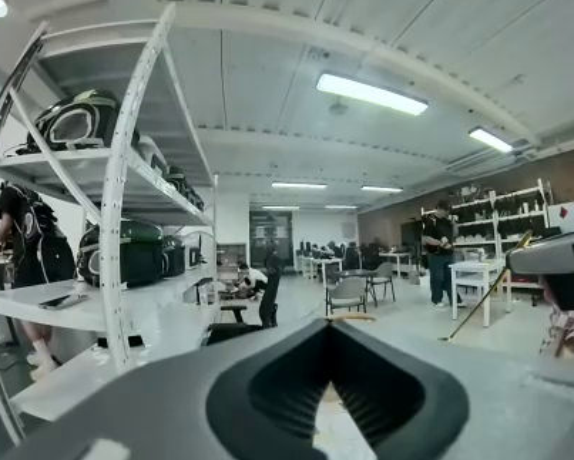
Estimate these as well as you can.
Q1. At what distance from the camera does the point at x=392, y=131 appear, in feet? Leave out the unit.
A1. 9.2

Q2. Which sits further from the lens, the point at x=517, y=198 or the point at x=249, y=32?
A2. point at x=517, y=198

Q3. How much distance separates the camera from the point at x=205, y=60, in feet? Leave out the unit.
A3. 5.4

Q4. From this vantage point, how far off is the point at x=328, y=133, in feet? Leave out the unit.
A4. 9.9

Q5. Who's farther from the camera here, the point at x=274, y=262 or the point at x=416, y=163?
A5. point at x=416, y=163

